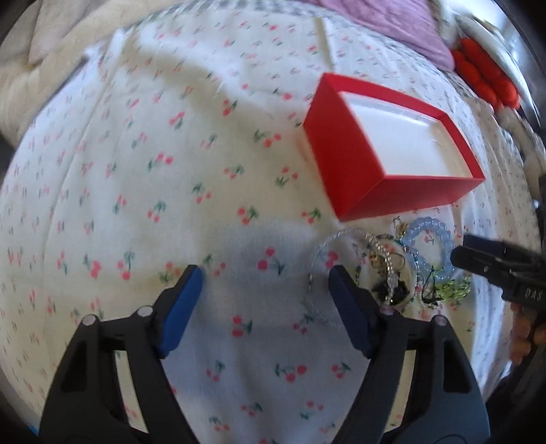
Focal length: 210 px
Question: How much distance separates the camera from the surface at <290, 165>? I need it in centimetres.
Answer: Around 13.6 centimeters

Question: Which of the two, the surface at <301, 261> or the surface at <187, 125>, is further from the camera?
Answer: The surface at <187, 125>

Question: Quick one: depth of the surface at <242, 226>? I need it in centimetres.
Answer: Around 12.5 centimeters

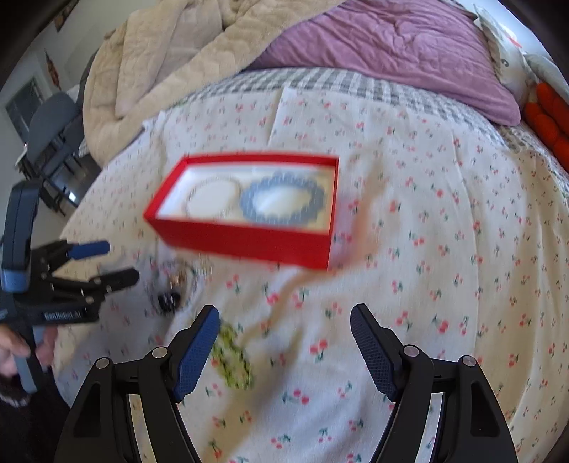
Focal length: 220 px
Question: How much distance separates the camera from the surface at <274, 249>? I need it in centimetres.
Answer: Around 17.9 centimeters

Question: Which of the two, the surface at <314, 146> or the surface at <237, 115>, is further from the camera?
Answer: The surface at <237, 115>

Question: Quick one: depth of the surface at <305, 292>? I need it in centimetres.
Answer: Around 18.1 centimeters

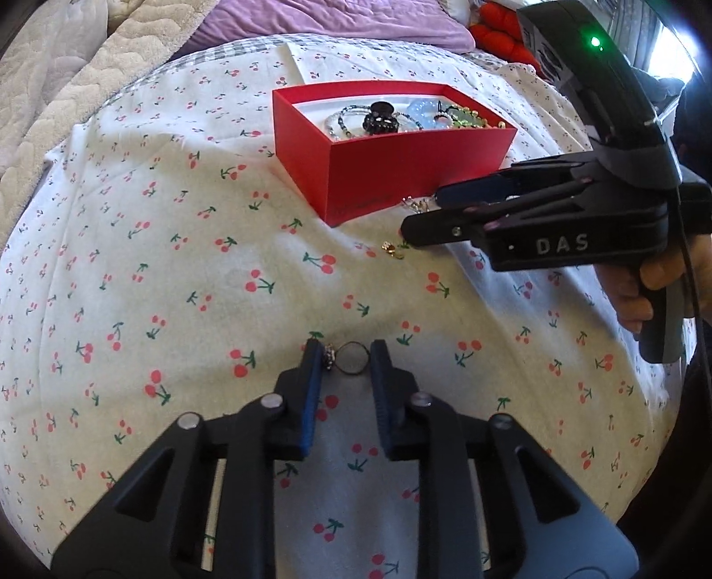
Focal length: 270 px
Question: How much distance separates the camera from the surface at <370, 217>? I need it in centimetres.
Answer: Around 16.7 centimeters

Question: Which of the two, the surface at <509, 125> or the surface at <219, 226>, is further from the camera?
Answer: The surface at <509, 125>

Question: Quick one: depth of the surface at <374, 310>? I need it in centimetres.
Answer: Around 13.4 centimeters

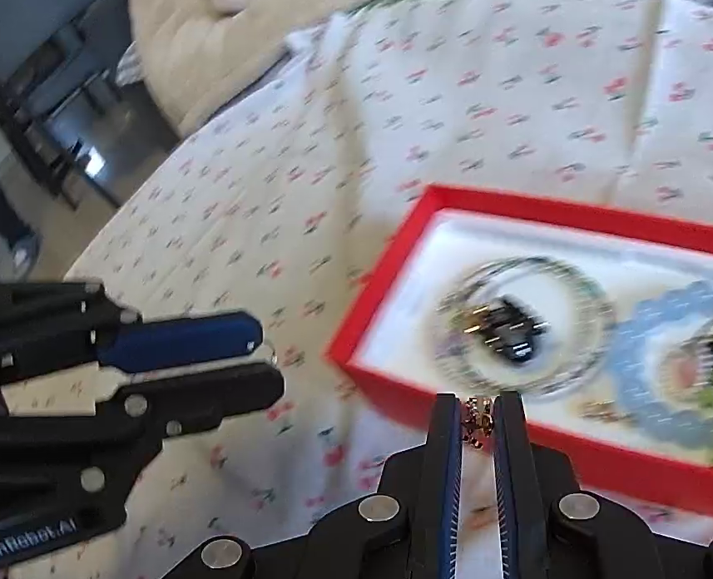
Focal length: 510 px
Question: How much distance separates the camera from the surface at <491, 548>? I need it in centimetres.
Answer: Around 17.3 centimeters

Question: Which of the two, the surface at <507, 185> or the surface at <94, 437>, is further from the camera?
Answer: The surface at <507, 185>

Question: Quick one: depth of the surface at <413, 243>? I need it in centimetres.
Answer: Around 22.1 centimeters

